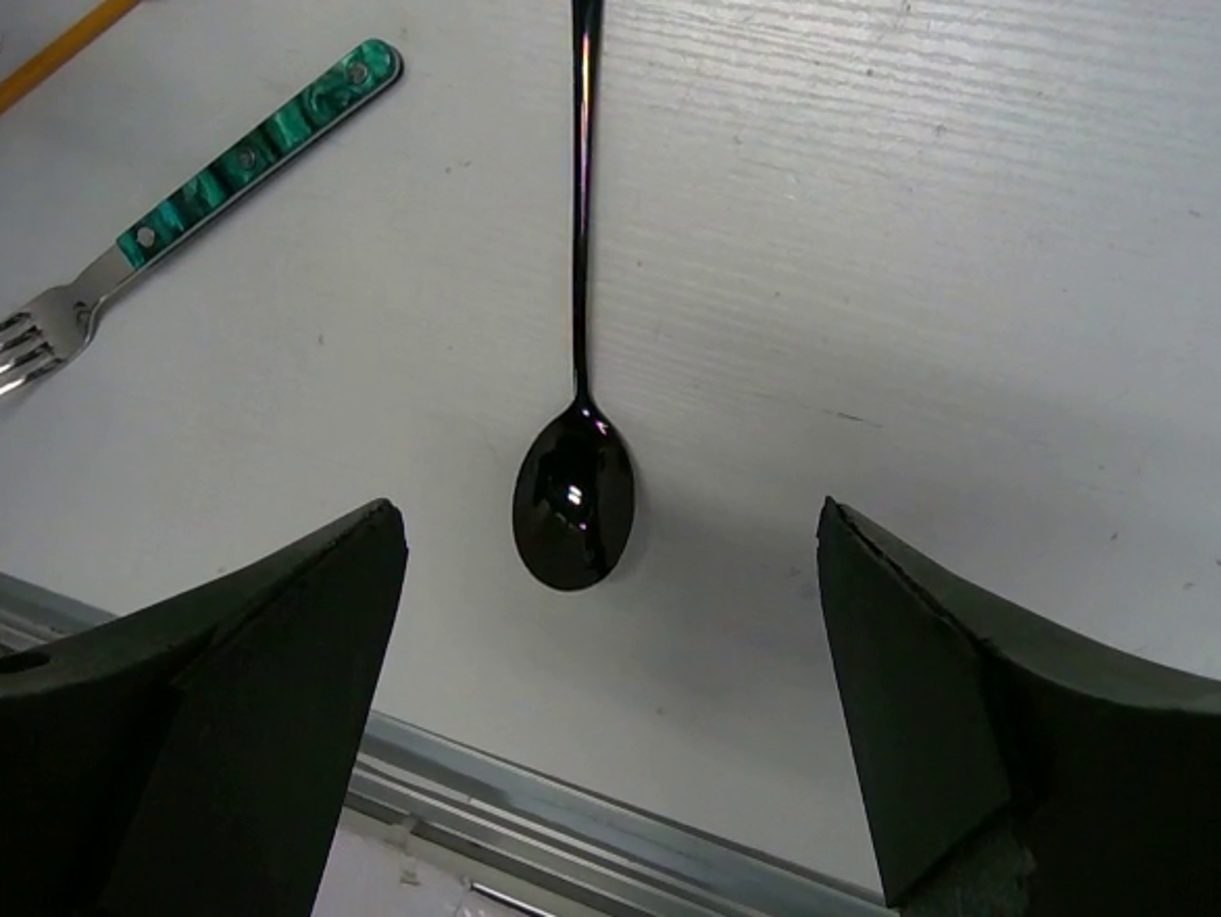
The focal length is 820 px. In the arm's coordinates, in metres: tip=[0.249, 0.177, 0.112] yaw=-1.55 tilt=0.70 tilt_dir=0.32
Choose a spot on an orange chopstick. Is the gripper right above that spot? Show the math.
Orange chopstick: at (117, 5)
Where the gripper would land: (704, 412)
Error right in the picture: about -0.190 m
Error up in the picture: about 0.121 m
Picture right, in the arm's axes = (cos(yaw), sin(yaw)) = (cos(-1.55), sin(-1.55)) = (0.021, -1.000)
Picture up, in the arm's axes = (-sin(yaw), cos(yaw)) = (1.000, 0.021)
Move = error right * picture right + error up * picture up = -0.190 * (0.021, -1.000) + 0.121 * (1.000, 0.021) = (0.117, 0.193) m
New position = tip + move = (0.249, 0.177) + (0.117, 0.193) = (0.366, 0.370) m
Distance to move = sqrt(0.117^2 + 0.193^2) = 0.226 m
Lined up (within 0.02 m)? 0.226 >= 0.02, so no
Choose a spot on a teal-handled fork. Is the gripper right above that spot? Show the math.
Teal-handled fork: at (44, 334)
Where the gripper would land: (704, 412)
Error right in the picture: about -0.237 m
Error up in the picture: about 0.016 m
Picture right, in the arm's axes = (cos(yaw), sin(yaw)) = (cos(-1.55), sin(-1.55)) = (0.021, -1.000)
Picture up, in the arm's axes = (-sin(yaw), cos(yaw)) = (1.000, 0.021)
Move = error right * picture right + error up * picture up = -0.237 * (0.021, -1.000) + 0.016 * (1.000, 0.021) = (0.011, 0.237) m
New position = tip + move = (0.249, 0.177) + (0.011, 0.237) = (0.260, 0.414) m
Distance to move = sqrt(0.011^2 + 0.237^2) = 0.237 m
Lined up (within 0.02 m)? 0.237 >= 0.02, so no
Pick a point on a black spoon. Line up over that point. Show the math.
Black spoon: at (576, 478)
Where the gripper would land: (704, 412)
Error right in the picture: about -0.034 m
Error up in the picture: about -0.018 m
Picture right, in the arm's axes = (cos(yaw), sin(yaw)) = (cos(-1.55), sin(-1.55)) = (0.021, -1.000)
Picture up, in the arm's axes = (-sin(yaw), cos(yaw)) = (1.000, 0.021)
Move = error right * picture right + error up * picture up = -0.034 * (0.021, -1.000) + (-0.018) * (1.000, 0.021) = (-0.019, 0.034) m
New position = tip + move = (0.249, 0.177) + (-0.019, 0.034) = (0.230, 0.211) m
Distance to move = sqrt((-0.019)^2 + 0.034^2) = 0.039 m
Lined up to begin with (within 0.02 m)? 0.039 >= 0.02, so no
